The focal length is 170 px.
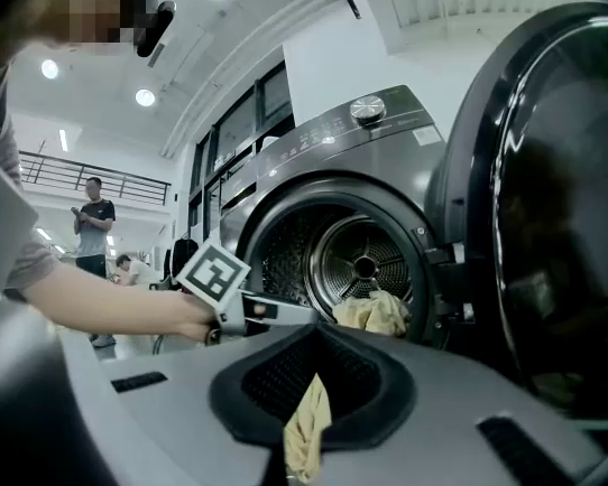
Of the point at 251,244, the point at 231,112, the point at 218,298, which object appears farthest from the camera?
the point at 231,112

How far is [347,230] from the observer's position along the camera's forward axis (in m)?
0.762

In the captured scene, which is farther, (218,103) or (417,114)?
(218,103)

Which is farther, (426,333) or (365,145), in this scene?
(365,145)

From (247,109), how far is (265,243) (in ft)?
12.698

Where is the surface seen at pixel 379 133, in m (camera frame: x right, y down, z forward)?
(0.128, -0.189, 0.243)

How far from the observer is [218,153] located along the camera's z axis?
336.4 centimetres

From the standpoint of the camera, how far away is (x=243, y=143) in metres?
2.484

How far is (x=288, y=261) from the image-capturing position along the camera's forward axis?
0.763 meters

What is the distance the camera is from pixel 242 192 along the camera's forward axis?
435mm

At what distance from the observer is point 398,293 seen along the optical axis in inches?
24.29

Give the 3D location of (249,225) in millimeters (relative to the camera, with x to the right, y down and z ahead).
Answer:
(-136, -43, 414)

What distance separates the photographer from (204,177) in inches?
131.06

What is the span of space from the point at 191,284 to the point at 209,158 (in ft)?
14.049

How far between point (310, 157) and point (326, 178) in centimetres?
5.8

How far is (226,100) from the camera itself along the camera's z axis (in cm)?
305.5

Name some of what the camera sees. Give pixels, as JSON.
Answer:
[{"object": "person", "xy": [94, 218]}]

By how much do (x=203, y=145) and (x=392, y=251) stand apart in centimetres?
549.0
